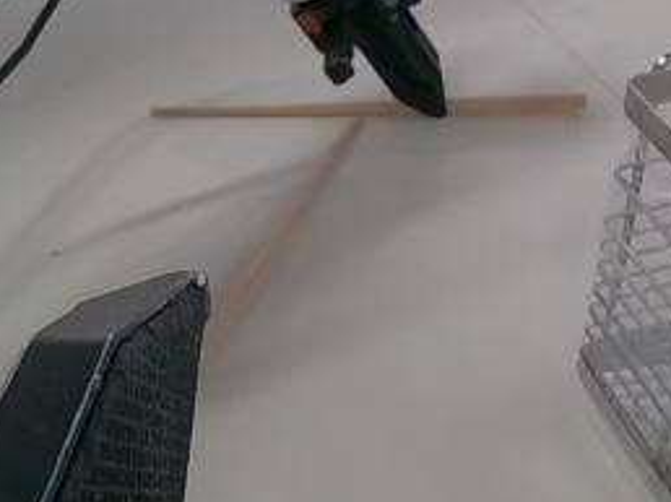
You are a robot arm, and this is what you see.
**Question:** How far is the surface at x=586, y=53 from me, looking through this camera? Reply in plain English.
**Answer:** Looking through the camera, the surface at x=586, y=53 is about 61.6 cm away.

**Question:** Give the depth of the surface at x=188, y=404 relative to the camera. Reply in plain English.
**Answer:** The distance between the lens and the surface at x=188, y=404 is 9.3 cm.

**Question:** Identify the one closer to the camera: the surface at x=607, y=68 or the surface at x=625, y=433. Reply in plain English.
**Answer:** Between the surface at x=607, y=68 and the surface at x=625, y=433, the lens is nearest to the surface at x=625, y=433.

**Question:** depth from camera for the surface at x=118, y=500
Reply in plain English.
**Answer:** The estimated depth of the surface at x=118, y=500 from the camera is 7.2 cm.

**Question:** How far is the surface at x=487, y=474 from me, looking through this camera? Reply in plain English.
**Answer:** The range from the camera to the surface at x=487, y=474 is 37.9 cm.

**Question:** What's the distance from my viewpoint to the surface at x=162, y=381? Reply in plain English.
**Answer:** Looking through the camera, the surface at x=162, y=381 is about 8.5 cm away.

